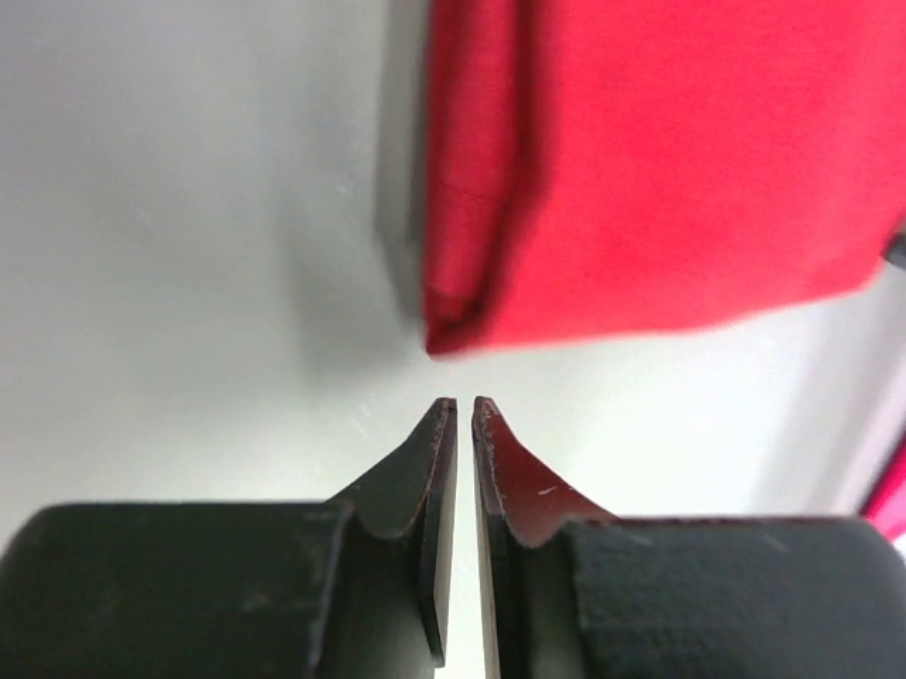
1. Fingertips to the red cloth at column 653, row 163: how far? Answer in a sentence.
From the end effector fingertips to the red cloth at column 653, row 163 it is 8.2 cm.
